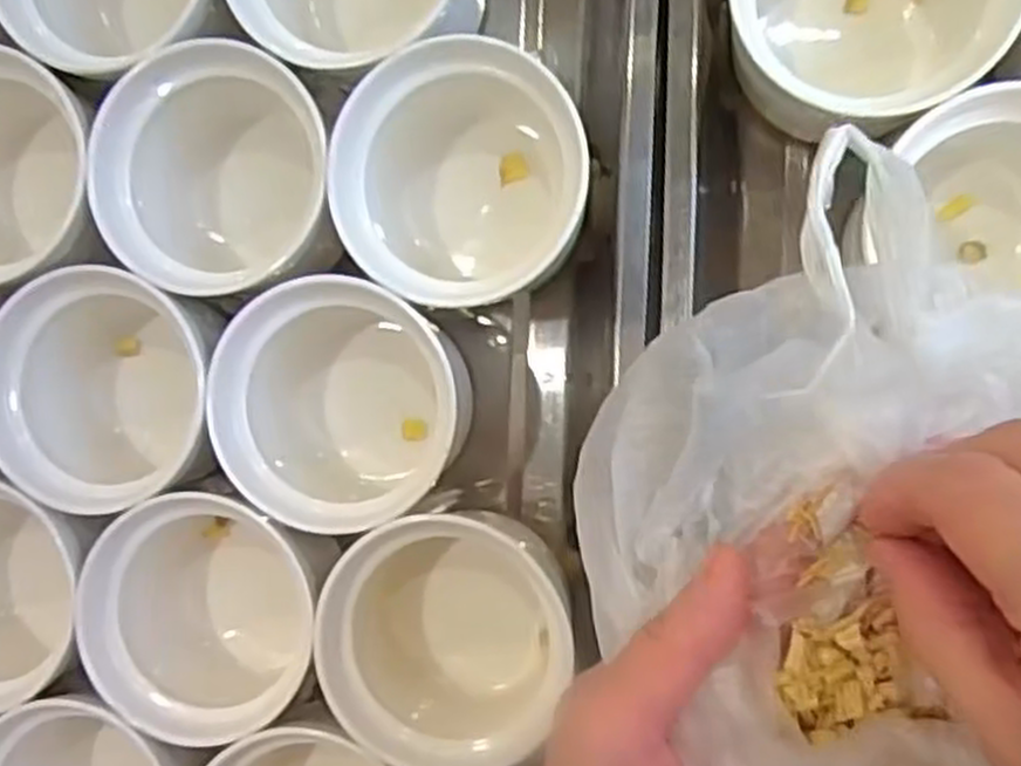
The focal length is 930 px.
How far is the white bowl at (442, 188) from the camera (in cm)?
37.8
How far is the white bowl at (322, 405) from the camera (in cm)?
38.6
